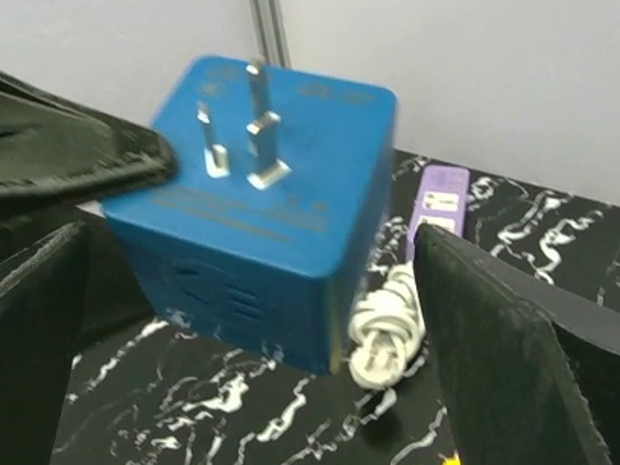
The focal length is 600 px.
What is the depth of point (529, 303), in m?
0.093
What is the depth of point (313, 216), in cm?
13.1
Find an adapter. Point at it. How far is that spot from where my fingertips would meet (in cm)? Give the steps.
Where the fingertips would meet: pixel (249, 240), depth ~ 14.9 cm
Adapter: pixel (259, 210), depth ~ 13.4 cm
Forward = object depth - fingertip depth = 13.4 - 14.9 = -1.5 cm
Right of the fingertips ~ 0.2 cm
Down from the fingertips ~ -0.9 cm
Straight-line distance = sqrt(forward**2 + right**2 + down**2) = sqrt((-1.5)**2 + 0.2**2 + (-0.9)**2) = 1.8 cm
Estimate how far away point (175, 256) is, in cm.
13.9
